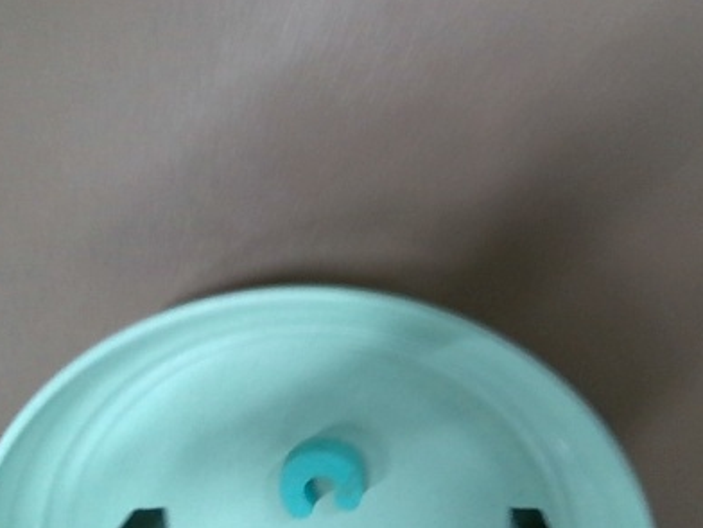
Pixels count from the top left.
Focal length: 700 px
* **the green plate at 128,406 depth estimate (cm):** 20
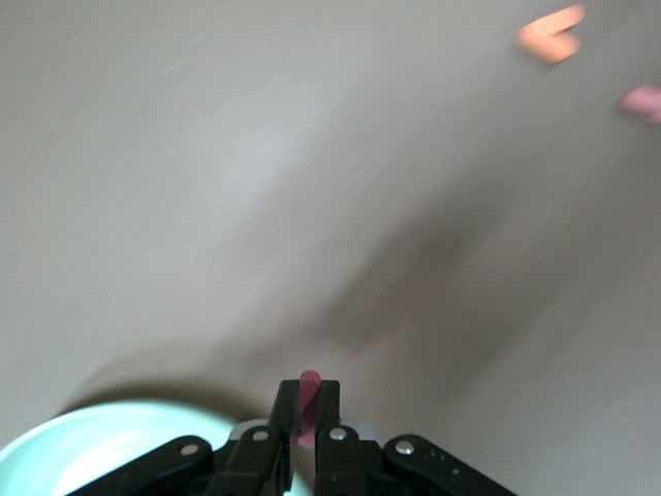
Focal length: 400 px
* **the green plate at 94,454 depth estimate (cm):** 22
